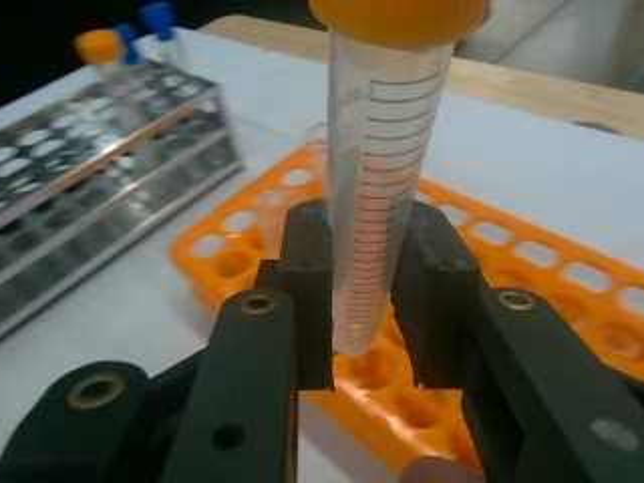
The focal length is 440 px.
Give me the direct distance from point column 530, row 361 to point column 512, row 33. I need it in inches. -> 88 in
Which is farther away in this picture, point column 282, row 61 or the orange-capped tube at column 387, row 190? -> point column 282, row 61
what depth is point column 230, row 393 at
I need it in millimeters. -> 55 mm
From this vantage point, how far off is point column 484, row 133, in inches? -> 13 in
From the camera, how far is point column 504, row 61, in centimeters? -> 175 cm
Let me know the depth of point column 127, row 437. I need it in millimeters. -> 54 mm
